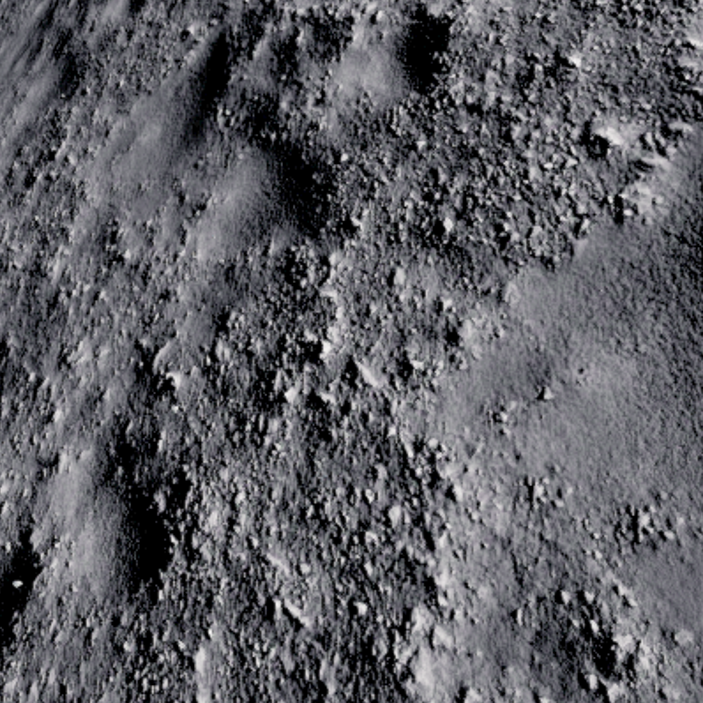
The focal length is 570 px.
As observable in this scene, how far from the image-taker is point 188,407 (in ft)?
10.8

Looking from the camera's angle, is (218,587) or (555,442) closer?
(555,442)

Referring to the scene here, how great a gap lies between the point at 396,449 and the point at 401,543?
0.40 metres

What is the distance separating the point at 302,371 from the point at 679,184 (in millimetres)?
1948

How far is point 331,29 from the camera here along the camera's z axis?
405 centimetres

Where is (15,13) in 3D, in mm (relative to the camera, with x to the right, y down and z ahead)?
(-4601, -4648, 7822)

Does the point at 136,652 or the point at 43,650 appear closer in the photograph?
the point at 136,652

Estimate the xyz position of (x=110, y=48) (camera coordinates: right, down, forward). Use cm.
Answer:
(-247, -312, 583)

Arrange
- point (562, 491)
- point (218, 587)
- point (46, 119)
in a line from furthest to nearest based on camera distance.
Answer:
1. point (46, 119)
2. point (218, 587)
3. point (562, 491)

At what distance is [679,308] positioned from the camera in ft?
7.11

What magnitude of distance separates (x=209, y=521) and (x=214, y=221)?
1.99 metres

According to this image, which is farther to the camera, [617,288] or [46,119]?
[46,119]

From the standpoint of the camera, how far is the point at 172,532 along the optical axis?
9.84 ft

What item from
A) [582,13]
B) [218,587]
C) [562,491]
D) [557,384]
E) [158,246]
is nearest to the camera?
[562,491]

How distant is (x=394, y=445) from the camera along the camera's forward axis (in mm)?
2552

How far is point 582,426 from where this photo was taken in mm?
2183

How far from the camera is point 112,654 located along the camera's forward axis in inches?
114

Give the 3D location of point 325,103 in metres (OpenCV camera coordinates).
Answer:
(-0.16, -1.66, 3.75)

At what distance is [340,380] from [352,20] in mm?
2738

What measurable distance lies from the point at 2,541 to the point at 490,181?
11.9ft

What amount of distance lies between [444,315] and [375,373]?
0.44 meters

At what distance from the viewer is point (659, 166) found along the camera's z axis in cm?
242

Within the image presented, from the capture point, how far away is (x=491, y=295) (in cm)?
260
